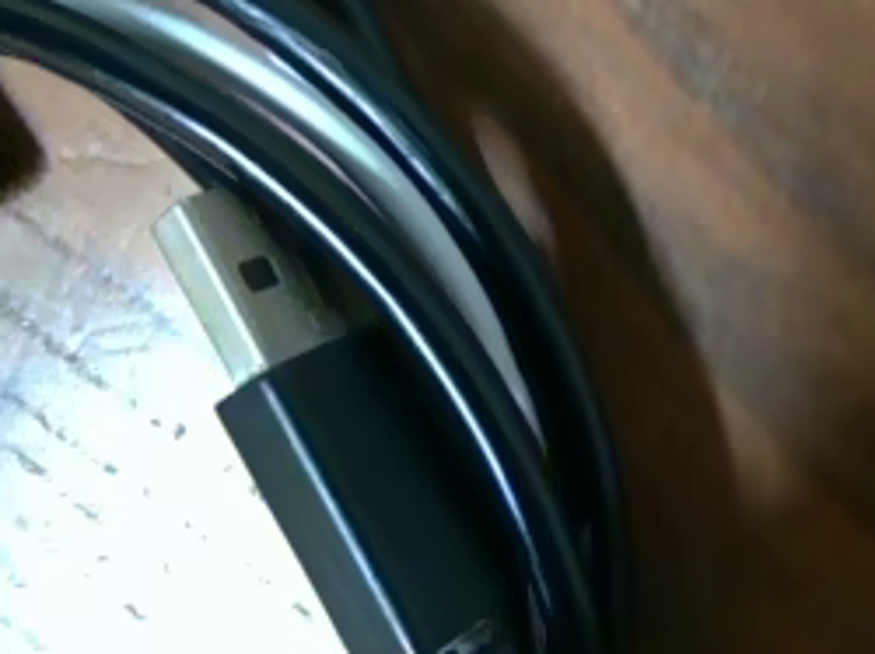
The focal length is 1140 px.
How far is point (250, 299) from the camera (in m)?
0.09
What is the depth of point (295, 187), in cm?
8.6
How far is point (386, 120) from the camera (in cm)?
8.5
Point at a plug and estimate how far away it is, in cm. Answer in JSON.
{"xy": [337, 424], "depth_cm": 8.6}
